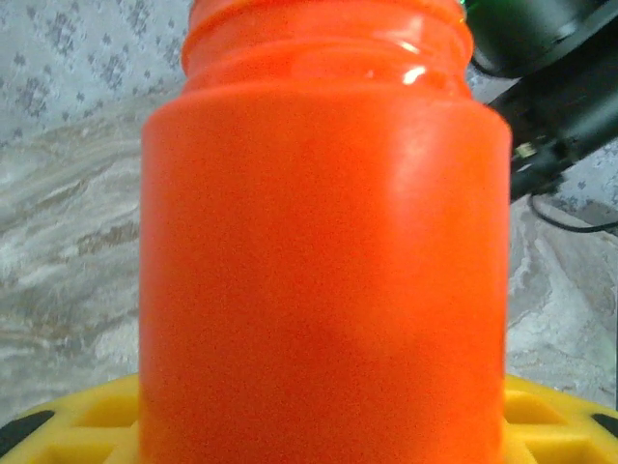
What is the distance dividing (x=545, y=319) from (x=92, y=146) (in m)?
0.580

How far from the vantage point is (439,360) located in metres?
0.046

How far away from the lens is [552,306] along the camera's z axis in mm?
430

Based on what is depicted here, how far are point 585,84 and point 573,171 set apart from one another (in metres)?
0.508

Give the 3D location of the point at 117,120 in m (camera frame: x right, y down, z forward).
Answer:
(-0.276, -0.157, 0.527)

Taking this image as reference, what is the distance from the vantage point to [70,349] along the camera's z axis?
0.304 meters

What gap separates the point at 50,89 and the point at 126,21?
0.471 ft

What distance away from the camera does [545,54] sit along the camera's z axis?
0.169 m

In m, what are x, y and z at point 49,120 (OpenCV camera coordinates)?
(-0.355, -0.151, 0.504)

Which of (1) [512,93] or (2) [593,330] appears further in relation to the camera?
(2) [593,330]

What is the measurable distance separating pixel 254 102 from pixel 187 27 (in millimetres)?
696

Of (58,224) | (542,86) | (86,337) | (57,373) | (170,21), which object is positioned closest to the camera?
(542,86)

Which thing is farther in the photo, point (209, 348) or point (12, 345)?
point (12, 345)

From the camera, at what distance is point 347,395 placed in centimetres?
4.4

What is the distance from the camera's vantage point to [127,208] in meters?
0.419

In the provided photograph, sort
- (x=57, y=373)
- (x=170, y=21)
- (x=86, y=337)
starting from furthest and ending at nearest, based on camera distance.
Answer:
1. (x=170, y=21)
2. (x=86, y=337)
3. (x=57, y=373)

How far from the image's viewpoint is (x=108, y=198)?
0.424 m

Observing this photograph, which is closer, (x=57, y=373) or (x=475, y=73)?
(x=57, y=373)

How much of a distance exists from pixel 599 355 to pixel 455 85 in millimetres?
464

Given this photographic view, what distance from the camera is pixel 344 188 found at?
0.043m

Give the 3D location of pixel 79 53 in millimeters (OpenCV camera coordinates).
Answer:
(-310, -237, 496)

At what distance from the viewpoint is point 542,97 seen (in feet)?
0.632

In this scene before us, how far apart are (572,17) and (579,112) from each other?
0.046 m
